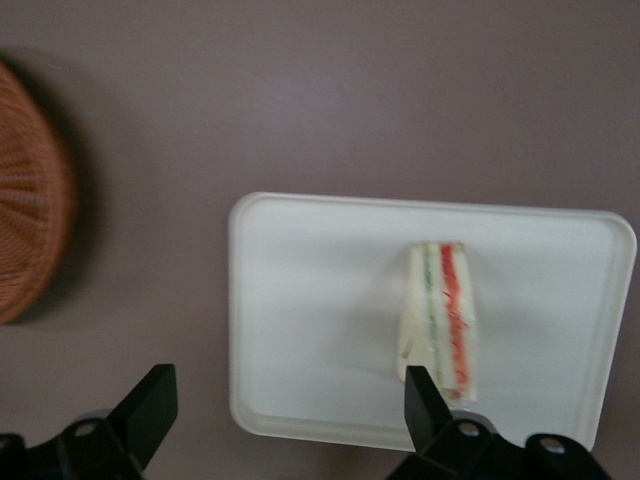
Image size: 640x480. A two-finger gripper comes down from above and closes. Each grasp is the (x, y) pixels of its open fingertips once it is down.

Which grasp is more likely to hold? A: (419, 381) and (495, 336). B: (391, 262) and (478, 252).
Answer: A

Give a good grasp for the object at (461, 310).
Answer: [[392, 330], [495, 342]]

